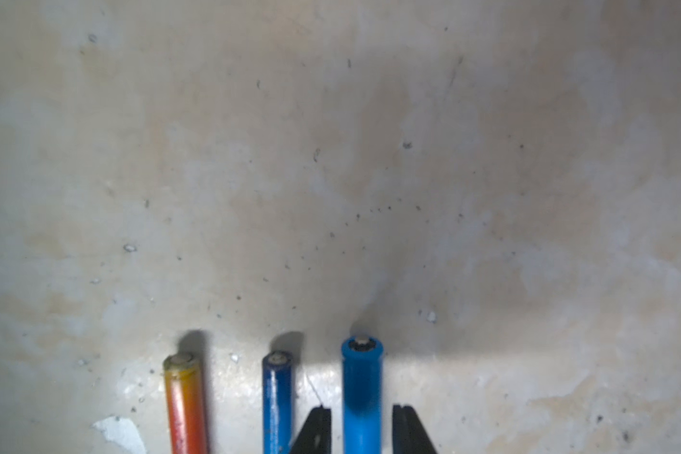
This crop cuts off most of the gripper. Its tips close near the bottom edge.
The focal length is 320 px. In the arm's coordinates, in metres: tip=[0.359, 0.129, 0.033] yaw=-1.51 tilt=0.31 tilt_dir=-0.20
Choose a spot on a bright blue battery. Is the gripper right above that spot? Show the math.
Bright blue battery: at (362, 350)
Spot straight below the gripper: (346, 406)
Gap right in the image ≈ 0.006 m
Gap up in the image ≈ 0.017 m
Image right, in the arm's axes = (cos(yaw), sin(yaw)) = (cos(-1.51), sin(-1.51)) = (0.061, -0.998)
Image up, in the arm's axes = (-sin(yaw), cos(yaw)) = (0.998, 0.061)
Move = gap right * image right + gap up * image up = 0.006 * (0.061, -0.998) + 0.017 * (0.998, 0.061) = (0.017, -0.005) m
Goal = tip + move = (0.359, 0.129) + (0.017, -0.005) = (0.376, 0.124) m
Length of the move = sqrt(0.017^2 + (-0.005)^2) = 0.018 m
Lined up (within 0.02 m)? 0.018 < 0.02, so yes
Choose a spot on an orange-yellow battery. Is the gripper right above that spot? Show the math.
Orange-yellow battery: at (180, 366)
Spot straight below the gripper: (346, 406)
Gap right in the image ≈ -0.051 m
Gap up in the image ≈ 0.014 m
Image right, in the arm's axes = (cos(yaw), sin(yaw)) = (cos(-1.51), sin(-1.51)) = (0.061, -0.998)
Image up, in the arm's axes = (-sin(yaw), cos(yaw)) = (0.998, 0.061)
Move = gap right * image right + gap up * image up = -0.051 * (0.061, -0.998) + 0.014 * (0.998, 0.061) = (0.011, 0.052) m
Goal = tip + move = (0.359, 0.129) + (0.011, 0.052) = (0.370, 0.181) m
Length of the move = sqrt(0.011^2 + 0.052^2) = 0.053 m
Lined up (within 0.02 m)? 0.053 >= 0.02, so no
